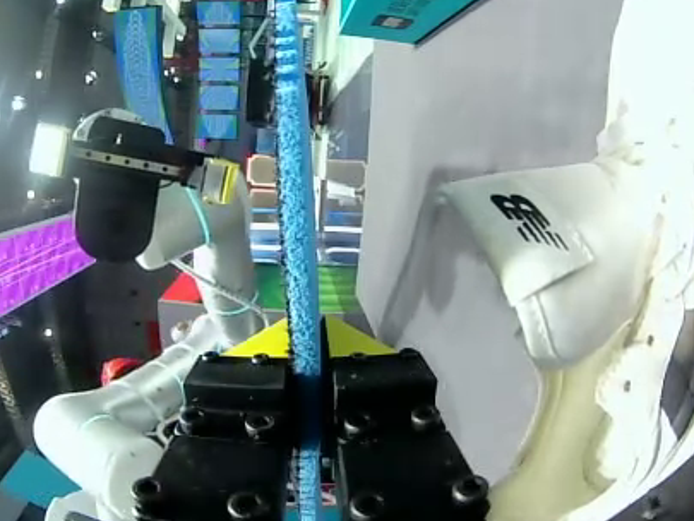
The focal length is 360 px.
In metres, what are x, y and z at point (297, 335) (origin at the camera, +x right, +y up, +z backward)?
(-0.012, -0.019, -0.090)

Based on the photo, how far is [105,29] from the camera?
5.02 m

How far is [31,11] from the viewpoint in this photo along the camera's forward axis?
3.06 meters

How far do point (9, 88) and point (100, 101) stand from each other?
2442mm

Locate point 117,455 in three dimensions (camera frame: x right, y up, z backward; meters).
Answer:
(-0.254, -0.249, -0.323)

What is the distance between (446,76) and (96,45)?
305.64 inches

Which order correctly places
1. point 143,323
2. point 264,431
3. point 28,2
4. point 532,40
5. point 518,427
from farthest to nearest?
1. point 143,323
2. point 28,2
3. point 518,427
4. point 532,40
5. point 264,431

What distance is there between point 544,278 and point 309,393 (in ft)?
0.21

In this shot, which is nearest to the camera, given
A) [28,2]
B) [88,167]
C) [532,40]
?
[88,167]

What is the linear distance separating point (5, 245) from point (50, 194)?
4.635 feet

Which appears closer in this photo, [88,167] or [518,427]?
[88,167]

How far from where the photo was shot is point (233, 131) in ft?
22.25

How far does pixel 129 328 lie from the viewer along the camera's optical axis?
262.68 inches

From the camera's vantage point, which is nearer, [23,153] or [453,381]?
[453,381]

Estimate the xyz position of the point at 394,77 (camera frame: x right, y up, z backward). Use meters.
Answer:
(0.108, 0.376, -0.690)

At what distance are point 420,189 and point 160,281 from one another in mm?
7326

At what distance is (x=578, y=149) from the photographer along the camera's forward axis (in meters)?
0.23

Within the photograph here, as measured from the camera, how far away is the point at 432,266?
0.53m

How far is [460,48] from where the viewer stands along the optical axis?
0.40 metres

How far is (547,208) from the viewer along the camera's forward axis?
90mm

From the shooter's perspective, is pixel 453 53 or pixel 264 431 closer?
pixel 264 431

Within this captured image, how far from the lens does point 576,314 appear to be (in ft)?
0.26

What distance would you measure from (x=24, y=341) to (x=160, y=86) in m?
5.75
